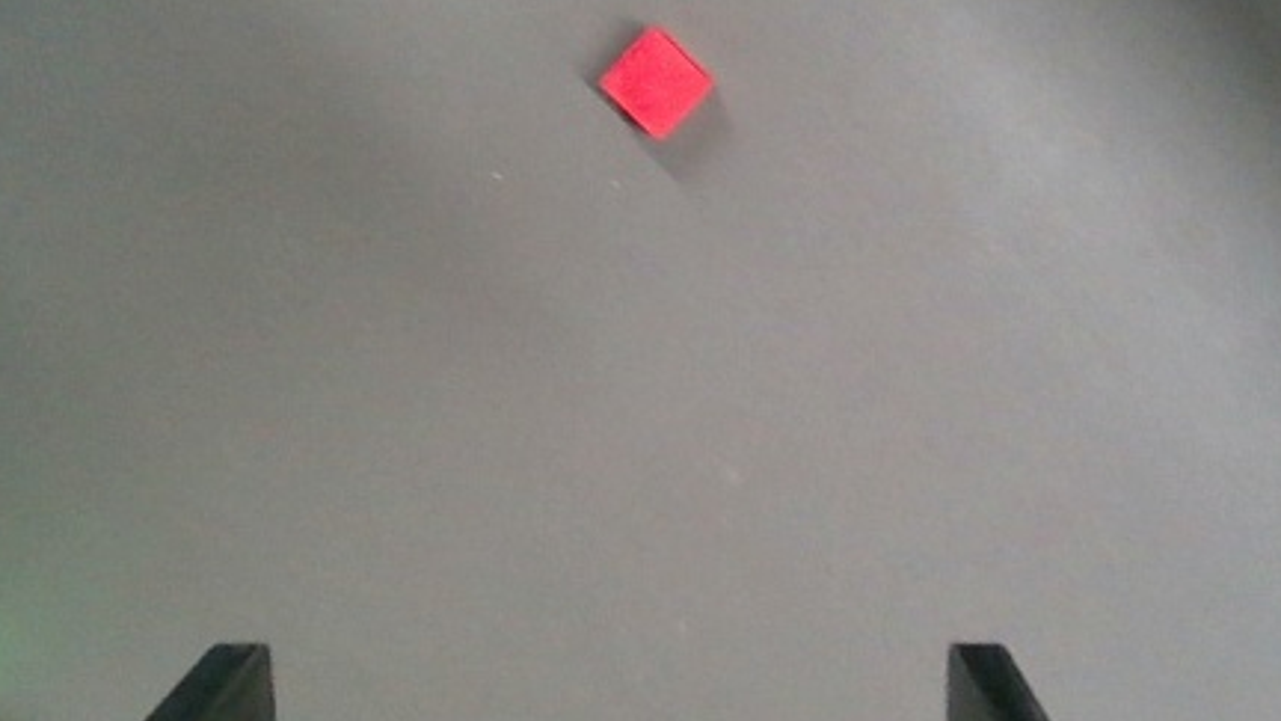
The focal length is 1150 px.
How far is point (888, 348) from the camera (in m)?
0.569
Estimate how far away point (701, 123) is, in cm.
55.6
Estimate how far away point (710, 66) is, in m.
0.551
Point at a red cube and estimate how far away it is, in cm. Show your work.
Location: (659, 84)
Edge pixels: (624, 51), (687, 114)
Apparent size = sqrt((687 - 624)^2 + (114 - 51)^2) = 89 px
Actual size ≈ 4.0 cm
Distance = focal length * actual size / apparent size = 1150 * 4.0 / 89 = 51.7 cm
